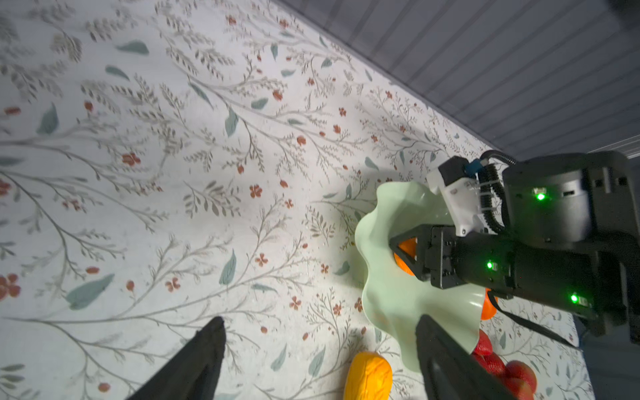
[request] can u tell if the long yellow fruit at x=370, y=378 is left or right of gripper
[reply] Right, judging by the image.
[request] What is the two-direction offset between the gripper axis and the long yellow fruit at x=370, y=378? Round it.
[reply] Go 5 cm right and 18 cm down.
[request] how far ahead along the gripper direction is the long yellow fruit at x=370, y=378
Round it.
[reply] 7 cm along the approach axis.
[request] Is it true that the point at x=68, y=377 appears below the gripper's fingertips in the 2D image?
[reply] Yes.
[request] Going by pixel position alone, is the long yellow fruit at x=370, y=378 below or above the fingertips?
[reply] The long yellow fruit at x=370, y=378 appears below the fingertips in the photo.
